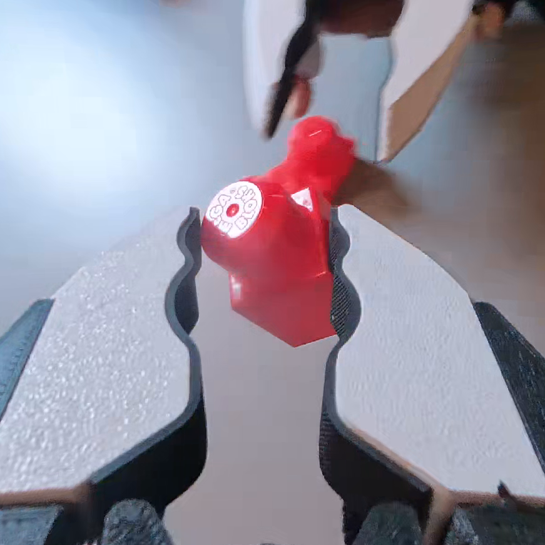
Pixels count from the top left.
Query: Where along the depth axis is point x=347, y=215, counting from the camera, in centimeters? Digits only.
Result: 12.0
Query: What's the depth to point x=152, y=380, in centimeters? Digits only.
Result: 7.8
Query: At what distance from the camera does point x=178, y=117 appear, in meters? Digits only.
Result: 0.332
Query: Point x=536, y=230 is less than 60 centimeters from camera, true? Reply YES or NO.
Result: YES.
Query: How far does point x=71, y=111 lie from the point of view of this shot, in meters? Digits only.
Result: 0.357
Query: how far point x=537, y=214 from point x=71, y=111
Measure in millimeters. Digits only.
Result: 311
